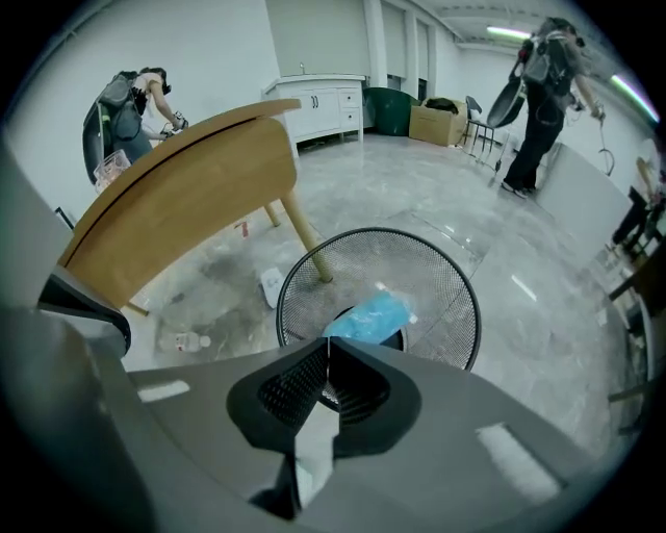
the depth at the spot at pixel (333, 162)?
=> around 119.8 cm
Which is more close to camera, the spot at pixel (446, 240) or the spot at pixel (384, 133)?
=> the spot at pixel (446, 240)
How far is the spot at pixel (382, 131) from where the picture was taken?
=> around 189.4 cm
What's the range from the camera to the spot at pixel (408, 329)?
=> around 36.7 cm
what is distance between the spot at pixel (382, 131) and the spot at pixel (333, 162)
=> around 151.1 cm
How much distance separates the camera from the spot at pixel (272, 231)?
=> around 69.4 cm
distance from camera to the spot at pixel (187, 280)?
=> around 57.6 cm
